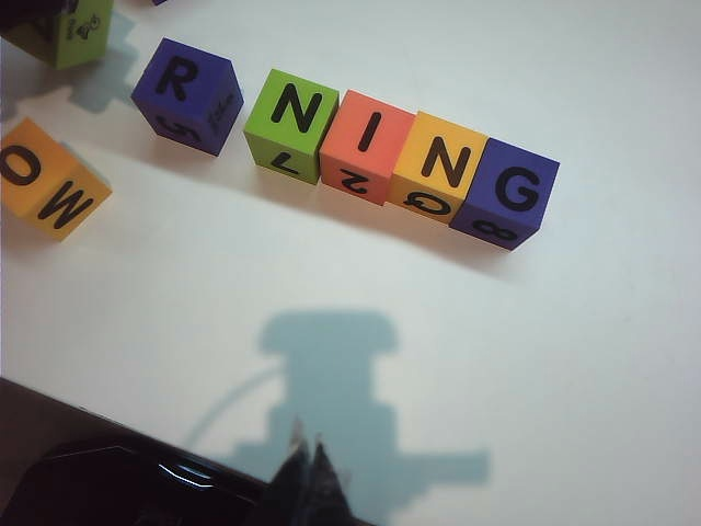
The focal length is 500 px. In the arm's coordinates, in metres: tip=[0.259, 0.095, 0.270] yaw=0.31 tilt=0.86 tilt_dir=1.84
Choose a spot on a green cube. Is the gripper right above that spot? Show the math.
Green cube: at (296, 109)
Spot straight below the gripper: (331, 430)
Offset right in the image: about -0.030 m
Offset up in the image: about 0.206 m
Image right, in the arm's axes = (cos(yaw), sin(yaw)) = (cos(0.31), sin(0.31)) = (0.952, 0.305)
Image up, in the arm's axes = (-sin(yaw), cos(yaw)) = (-0.305, 0.952)
Move = offset right * image right + offset up * image up = -0.030 * (0.952, 0.305) + 0.206 * (-0.305, 0.952) = (-0.091, 0.187) m
Target = tip + move = (0.259, 0.095) + (-0.091, 0.187) = (0.168, 0.282) m
Length of the move = sqrt((-0.091)^2 + 0.187^2) = 0.208 m
Lined up (within 0.02 m)? 0.208 >= 0.02, so no
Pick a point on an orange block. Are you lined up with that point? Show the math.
Orange block: at (368, 130)
Spot straight below the gripper: (331, 430)
Offset right in the image: about 0.020 m
Offset up in the image: about 0.192 m
Image right, in the arm's axes = (cos(yaw), sin(yaw)) = (cos(0.31), sin(0.31)) = (0.952, 0.305)
Image up, in the arm's axes = (-sin(yaw), cos(yaw)) = (-0.305, 0.952)
Move = offset right * image right + offset up * image up = 0.020 * (0.952, 0.305) + 0.192 * (-0.305, 0.952) = (-0.040, 0.189) m
Target = tip + move = (0.259, 0.095) + (-0.040, 0.189) = (0.219, 0.284) m
Length of the move = sqrt((-0.040)^2 + 0.189^2) = 0.193 m
Lined up (within 0.02 m)? 0.193 >= 0.02, so no
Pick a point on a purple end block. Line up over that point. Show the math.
Purple end block: at (186, 93)
Spot straight below the gripper: (331, 430)
Offset right in the image: about -0.103 m
Offset up in the image: about 0.214 m
Image right, in the arm's axes = (cos(yaw), sin(yaw)) = (cos(0.31), sin(0.31)) = (0.952, 0.305)
Image up, in the arm's axes = (-sin(yaw), cos(yaw)) = (-0.305, 0.952)
Move = offset right * image right + offset up * image up = -0.103 * (0.952, 0.305) + 0.214 * (-0.305, 0.952) = (-0.163, 0.172) m
Target = tip + move = (0.259, 0.095) + (-0.163, 0.172) = (0.096, 0.267) m
Length of the move = sqrt((-0.163)^2 + 0.172^2) = 0.237 m
Lined up already (within 0.02 m)? 0.237 >= 0.02, so no
